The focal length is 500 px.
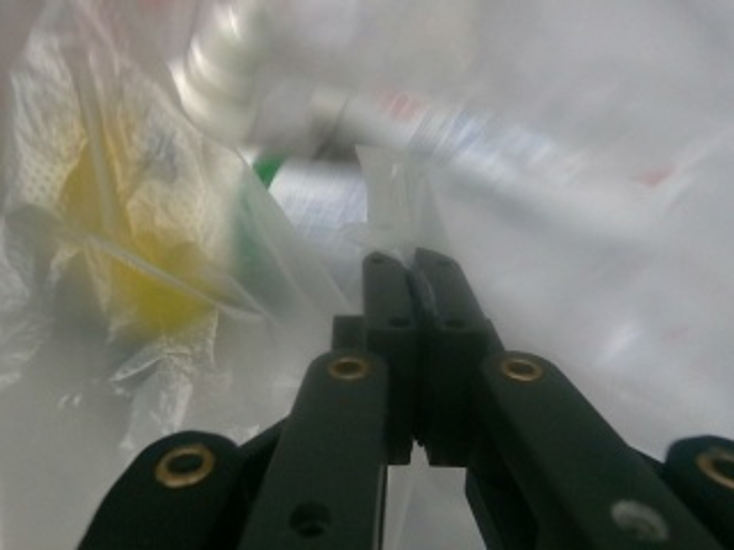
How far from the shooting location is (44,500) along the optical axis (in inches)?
4.45

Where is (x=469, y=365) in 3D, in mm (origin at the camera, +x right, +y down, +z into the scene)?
(16, 14, 78)

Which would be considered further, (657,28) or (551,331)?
(657,28)

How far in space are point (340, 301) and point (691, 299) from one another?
0.322ft

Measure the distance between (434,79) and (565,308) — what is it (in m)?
0.12

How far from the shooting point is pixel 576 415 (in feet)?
0.20

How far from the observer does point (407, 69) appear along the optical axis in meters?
0.22

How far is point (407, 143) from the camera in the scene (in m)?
0.19

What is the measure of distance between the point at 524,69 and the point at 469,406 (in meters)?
0.18

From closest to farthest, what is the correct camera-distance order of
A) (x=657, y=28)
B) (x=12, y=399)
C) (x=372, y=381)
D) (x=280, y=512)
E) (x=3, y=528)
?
(x=280, y=512), (x=372, y=381), (x=3, y=528), (x=12, y=399), (x=657, y=28)

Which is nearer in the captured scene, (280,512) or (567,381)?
(280,512)

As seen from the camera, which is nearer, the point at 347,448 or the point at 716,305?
the point at 347,448

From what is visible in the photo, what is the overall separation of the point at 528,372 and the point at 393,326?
2.3 cm

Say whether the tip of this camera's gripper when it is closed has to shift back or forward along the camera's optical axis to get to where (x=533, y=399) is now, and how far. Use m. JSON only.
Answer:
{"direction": "back", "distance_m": 0.047}

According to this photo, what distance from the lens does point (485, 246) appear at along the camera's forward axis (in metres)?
0.16

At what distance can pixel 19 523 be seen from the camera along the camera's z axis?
108mm

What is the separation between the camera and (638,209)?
160mm

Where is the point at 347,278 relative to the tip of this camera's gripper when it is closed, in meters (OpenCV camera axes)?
(-0.014, -0.005, 0.032)

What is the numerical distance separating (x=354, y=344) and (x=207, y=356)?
68 mm

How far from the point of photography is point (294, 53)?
0.24 meters

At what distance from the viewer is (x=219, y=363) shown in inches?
5.41

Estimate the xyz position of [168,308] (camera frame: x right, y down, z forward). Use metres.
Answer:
(-0.059, 0.010, 0.148)

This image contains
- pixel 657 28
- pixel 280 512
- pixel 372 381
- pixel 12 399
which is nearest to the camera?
pixel 280 512

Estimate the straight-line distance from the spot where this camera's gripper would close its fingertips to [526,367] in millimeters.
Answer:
42

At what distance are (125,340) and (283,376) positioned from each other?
0.05 metres

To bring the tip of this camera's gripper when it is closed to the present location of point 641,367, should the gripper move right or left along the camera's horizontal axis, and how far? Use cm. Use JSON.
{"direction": "right", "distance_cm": 6.2}

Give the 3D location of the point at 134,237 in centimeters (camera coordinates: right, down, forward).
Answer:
(-7.6, -1.2, 16.3)
